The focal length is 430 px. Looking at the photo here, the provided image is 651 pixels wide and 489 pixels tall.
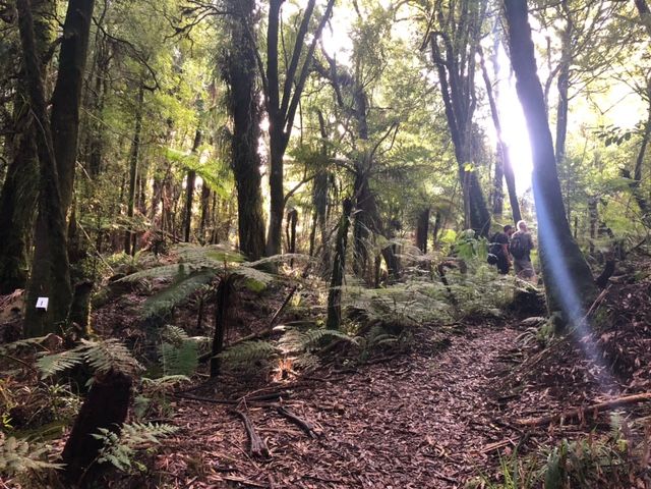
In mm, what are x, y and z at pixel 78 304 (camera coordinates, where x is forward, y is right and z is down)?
(4449, -2538, 612)

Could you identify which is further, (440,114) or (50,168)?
(440,114)

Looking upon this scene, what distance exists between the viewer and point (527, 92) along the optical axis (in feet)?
17.5

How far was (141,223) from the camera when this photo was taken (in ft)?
35.7

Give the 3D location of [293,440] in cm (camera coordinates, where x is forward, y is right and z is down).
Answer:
(313, -23, 142)

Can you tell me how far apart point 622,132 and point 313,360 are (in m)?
4.85

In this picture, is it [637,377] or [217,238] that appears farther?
[217,238]

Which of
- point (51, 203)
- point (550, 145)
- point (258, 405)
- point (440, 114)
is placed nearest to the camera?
point (258, 405)

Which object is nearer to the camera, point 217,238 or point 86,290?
point 86,290

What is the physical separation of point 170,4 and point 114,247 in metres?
8.86

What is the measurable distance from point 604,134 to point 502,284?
2.80m

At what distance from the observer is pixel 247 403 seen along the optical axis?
3.80 metres

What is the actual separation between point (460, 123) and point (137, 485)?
10.9m

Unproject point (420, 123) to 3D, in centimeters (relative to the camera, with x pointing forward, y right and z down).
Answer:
(1366, 300, -381)

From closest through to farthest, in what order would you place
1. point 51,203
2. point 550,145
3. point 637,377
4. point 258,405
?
1. point 637,377
2. point 258,405
3. point 51,203
4. point 550,145

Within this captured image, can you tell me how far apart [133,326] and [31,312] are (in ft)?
6.44

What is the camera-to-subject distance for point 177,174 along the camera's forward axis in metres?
14.5

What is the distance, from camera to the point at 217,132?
954 cm

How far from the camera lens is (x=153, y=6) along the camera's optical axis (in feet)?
26.4

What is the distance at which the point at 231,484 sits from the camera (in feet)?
8.23

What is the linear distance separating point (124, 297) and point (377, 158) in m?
5.45

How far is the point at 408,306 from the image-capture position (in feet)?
18.8

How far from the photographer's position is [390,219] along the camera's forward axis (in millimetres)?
11227
